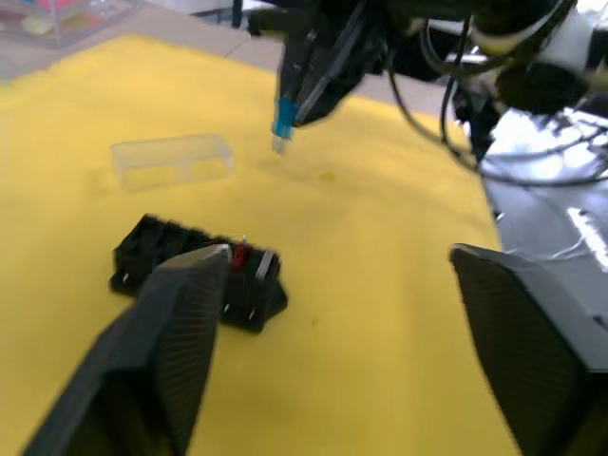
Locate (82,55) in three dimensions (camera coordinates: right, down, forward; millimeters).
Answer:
(-269, -210, 455)

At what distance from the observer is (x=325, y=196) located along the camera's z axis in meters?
0.33

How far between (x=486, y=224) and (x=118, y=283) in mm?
313

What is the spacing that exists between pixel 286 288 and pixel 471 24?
0.752ft

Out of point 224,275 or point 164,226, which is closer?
point 224,275

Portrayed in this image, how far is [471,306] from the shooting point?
0.09m

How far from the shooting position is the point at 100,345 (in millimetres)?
61

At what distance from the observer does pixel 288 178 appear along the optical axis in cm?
33.8

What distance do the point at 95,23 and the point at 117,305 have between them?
54.3cm

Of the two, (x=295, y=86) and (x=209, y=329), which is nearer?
(x=209, y=329)

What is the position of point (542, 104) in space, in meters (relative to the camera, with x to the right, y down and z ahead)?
(0.199, -0.099, 0.297)

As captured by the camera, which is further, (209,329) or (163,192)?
(163,192)

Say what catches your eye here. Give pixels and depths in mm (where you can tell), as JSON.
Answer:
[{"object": "clear cover", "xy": [172, 160]}, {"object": "red fuse", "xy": [239, 256], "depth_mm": 214}]

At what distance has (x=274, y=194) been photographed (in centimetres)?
31.5

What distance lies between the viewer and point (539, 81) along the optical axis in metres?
0.29

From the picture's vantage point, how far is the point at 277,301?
8.63 inches

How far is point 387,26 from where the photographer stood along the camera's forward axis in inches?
7.15

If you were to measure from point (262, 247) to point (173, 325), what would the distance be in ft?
0.66
